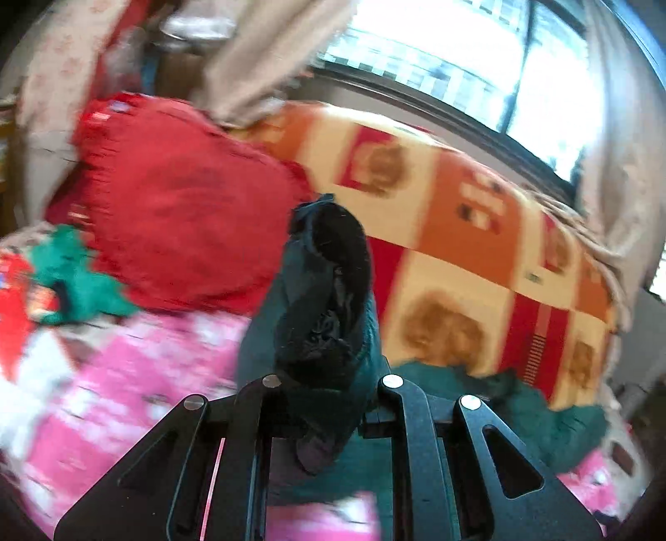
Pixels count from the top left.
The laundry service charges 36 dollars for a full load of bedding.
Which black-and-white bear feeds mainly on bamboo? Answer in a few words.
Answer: The giant panda
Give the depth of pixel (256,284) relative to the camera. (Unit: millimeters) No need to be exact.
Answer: 396 mm
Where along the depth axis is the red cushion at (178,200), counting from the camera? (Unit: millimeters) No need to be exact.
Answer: 302 mm
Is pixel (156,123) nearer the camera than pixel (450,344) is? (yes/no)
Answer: yes
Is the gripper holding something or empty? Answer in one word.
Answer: Holding
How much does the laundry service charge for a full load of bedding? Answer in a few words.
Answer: 36 dollars
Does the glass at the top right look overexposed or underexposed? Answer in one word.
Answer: Overexposed
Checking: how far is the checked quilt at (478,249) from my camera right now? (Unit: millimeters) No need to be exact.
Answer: 461 mm
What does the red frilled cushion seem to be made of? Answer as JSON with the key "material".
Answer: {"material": "fabric"}
